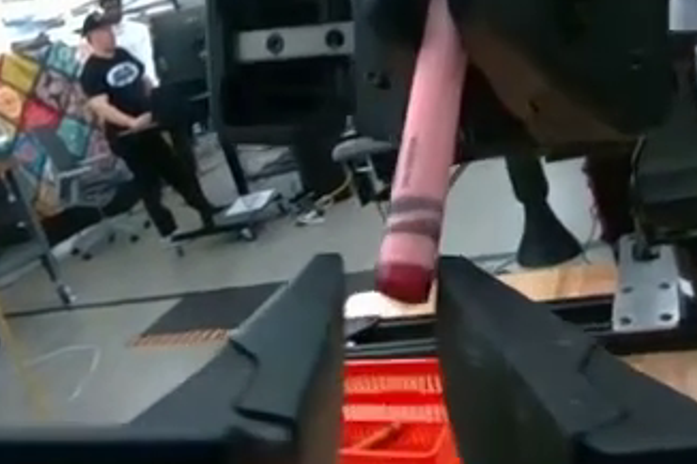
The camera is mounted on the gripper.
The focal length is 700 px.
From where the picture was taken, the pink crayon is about 11 centimeters away.
